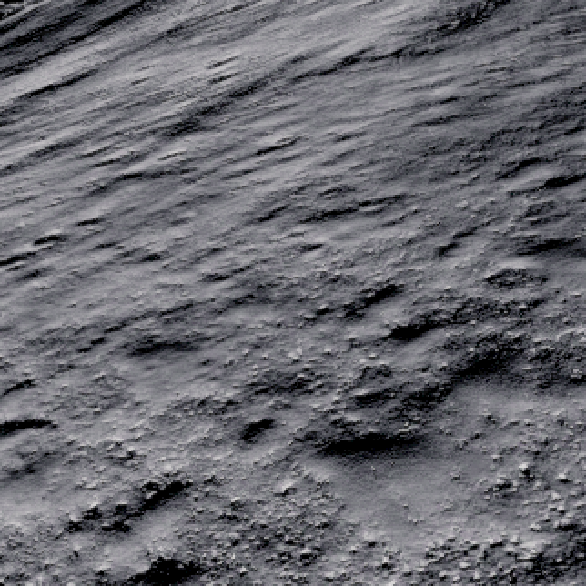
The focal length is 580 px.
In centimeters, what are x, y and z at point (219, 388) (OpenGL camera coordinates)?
(-98, -131, -767)

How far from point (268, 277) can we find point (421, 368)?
369cm

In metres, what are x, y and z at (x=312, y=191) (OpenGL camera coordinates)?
(0.39, 1.90, -12.22)

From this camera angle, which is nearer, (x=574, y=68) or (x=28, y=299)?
(x=28, y=299)

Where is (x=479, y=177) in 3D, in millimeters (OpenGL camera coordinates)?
(3242, 1895, -10619)

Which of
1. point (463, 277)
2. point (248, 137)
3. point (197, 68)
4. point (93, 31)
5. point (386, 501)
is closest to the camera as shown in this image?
point (386, 501)

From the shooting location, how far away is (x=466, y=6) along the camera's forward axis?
20.6 m

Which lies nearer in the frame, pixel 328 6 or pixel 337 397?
pixel 337 397

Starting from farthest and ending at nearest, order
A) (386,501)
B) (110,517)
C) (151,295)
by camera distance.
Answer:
(151,295)
(110,517)
(386,501)

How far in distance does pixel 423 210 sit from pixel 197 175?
7.08m

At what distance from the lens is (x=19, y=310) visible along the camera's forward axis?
461 inches

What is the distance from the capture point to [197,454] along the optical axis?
6.72 m

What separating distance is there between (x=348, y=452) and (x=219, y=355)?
2.88 meters

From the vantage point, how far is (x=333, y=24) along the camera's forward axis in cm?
2510

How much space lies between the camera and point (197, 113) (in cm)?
2098

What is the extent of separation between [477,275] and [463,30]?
13.0 metres

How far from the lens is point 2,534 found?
6421mm

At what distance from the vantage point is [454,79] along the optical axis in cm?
1535

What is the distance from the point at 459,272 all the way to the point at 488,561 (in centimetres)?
452

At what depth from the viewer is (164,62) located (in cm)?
3228

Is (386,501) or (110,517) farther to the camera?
(110,517)

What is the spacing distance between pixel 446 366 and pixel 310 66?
16.4m

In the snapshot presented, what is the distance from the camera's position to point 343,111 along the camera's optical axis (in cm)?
1596
